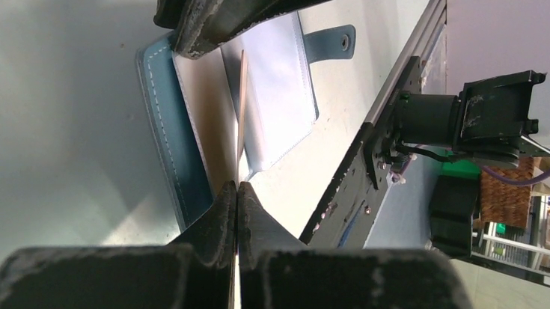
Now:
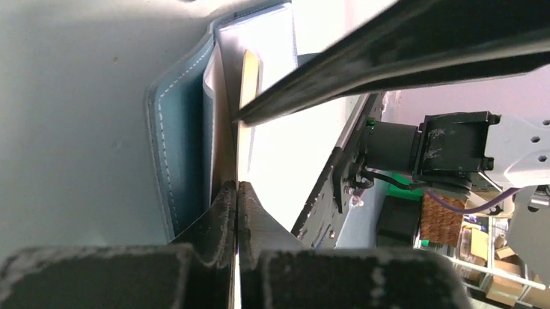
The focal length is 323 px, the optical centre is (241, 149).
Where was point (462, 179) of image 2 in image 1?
[506, 147]
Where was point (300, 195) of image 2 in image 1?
[329, 170]
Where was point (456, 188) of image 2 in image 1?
[501, 156]
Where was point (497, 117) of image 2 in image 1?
[543, 76]
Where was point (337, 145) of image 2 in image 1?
[367, 120]
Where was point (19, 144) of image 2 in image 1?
[49, 115]
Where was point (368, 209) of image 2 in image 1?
[415, 188]
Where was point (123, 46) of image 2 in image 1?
[128, 34]
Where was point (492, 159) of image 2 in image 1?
[536, 121]
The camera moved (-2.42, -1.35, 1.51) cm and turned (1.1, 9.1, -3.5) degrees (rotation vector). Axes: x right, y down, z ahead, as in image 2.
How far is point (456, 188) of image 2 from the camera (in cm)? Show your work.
In image 1: (501, 156)
Lens distortion: small
With the camera's turn undone = (501, 156) rotated by (-1.1, -9.1, 3.5) degrees = (425, 174)
Disparity in x = 425 - 456 = -31 px
Pixels from centre = 425 - 241 = 184 px
Depth = (focal length * move right - pixels from centre * move ahead) / disparity = (323 * (-2.42) - 184 * 1.51) / (-31) = (-781.66 - 277.84) / (-31) = -1059.5 / (-31) = 34.2 cm
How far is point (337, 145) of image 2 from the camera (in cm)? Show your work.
In image 1: (367, 120)
Lens distortion: small
With the camera's turn undone = (367, 120) rotated by (-1.1, -9.1, 3.5) degrees = (312, 133)
Disparity in x = 312 - 337 = -25 px
Pixels from centre = 312 - 241 = 71 px
Depth = (focal length * move right - pixels from centre * move ahead) / disparity = (323 * (-2.42) - 71 * 1.51) / (-25) = (-781.66 - 107.21) / (-25) = -888.87 / (-25) = 35.6 cm
